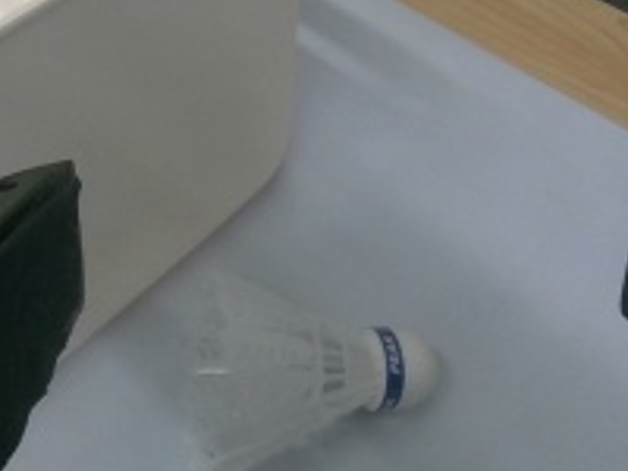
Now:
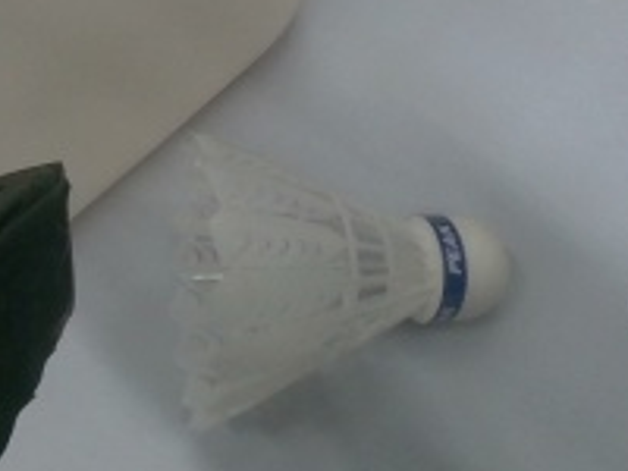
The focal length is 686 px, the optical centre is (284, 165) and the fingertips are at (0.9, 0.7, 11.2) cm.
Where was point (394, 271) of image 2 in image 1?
[349, 371]
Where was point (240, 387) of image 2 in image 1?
[233, 457]
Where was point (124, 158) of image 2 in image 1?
[144, 277]
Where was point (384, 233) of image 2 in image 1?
[343, 342]
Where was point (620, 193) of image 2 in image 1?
[529, 306]
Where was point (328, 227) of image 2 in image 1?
[302, 337]
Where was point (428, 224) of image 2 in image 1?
[376, 335]
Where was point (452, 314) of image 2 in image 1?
[394, 404]
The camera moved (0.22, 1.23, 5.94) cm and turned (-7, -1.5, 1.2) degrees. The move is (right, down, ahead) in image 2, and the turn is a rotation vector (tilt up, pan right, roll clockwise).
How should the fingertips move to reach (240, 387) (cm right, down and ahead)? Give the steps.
Same point in image 1: (233, 457)
Lens distortion: small
With the camera's turn undone = (233, 457) rotated by (7, 1.5, -1.2) degrees = (258, 363)
Disparity in y = 363 - 387 = -24 px
Pixels from centre = 363 - 165 = 198 px
Depth = (focal length * move down - pixels from centre * move ahead) / disparity = (686 * 1.23 - 198 * 5.94) / (-24) = (843.78 - 1176.12) / (-24) = -332.34 / (-24) = 13.8 cm
Right of the camera = (x - centre x) * depth / focal length = (240 - 284) * 13.8 / 686 = -0.9 cm
Down from the camera = (y - centre y) * depth / focal length = (387 - 165) * 13.8 / 686 = 4.5 cm
Offset = (right, down, depth) - fingertips = (-0.9, 4.5, 13.8) - (0.9, 0.7, 11.2) = (-1.8, 3.8, 2.6) cm
Between the fingers? no
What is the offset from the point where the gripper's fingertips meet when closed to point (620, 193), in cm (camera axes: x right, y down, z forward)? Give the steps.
Same point in image 1: (529, 306)
Lens distortion: small
With the camera's turn undone = (529, 306) rotated by (7, 1.5, -1.2) degrees = (547, 216)
Disparity in x = 547 - 620 = -73 px
Pixels from centre = 547 - 284 = 263 px
Depth = (focal length * move right - pixels from centre * move ahead) / disparity = (686 * 0.22 - 263 * 5.94) / (-73) = (150.92 - 1562.22) / (-73) = -1411.3 / (-73) = 19.3 cm
Right of the camera = (x - centre x) * depth / focal length = (620 - 284) * 19.3 / 686 = 9.5 cm
Down from the camera = (y - centre y) * depth / focal length = (193 - 165) * 19.3 / 686 = 0.8 cm
Offset = (right, down, depth) - fingertips = (9.5, 0.8, 19.3) - (0.9, 0.7, 11.2) = (8.6, 0.1, 8.1) cm
Between the fingers? no
